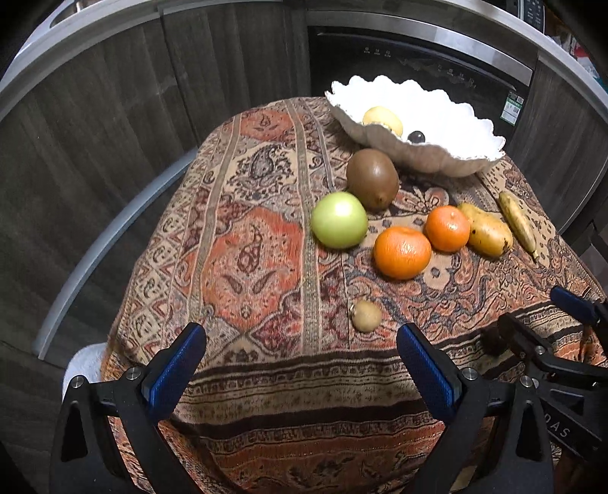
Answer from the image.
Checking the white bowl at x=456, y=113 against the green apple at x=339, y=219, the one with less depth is the green apple.
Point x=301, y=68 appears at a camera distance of 53 cm.
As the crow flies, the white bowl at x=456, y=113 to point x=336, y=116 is 26 cm.
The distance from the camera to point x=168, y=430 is 11 cm.
